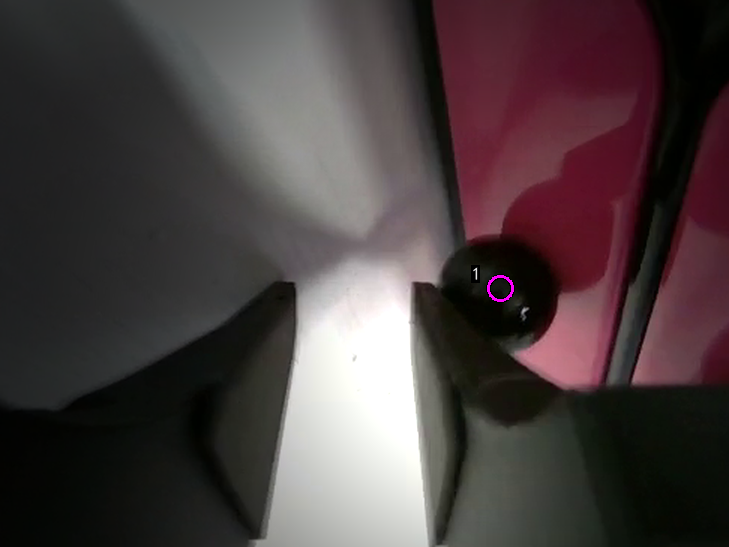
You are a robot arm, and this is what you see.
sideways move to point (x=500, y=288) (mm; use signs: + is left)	-33
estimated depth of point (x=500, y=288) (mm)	125
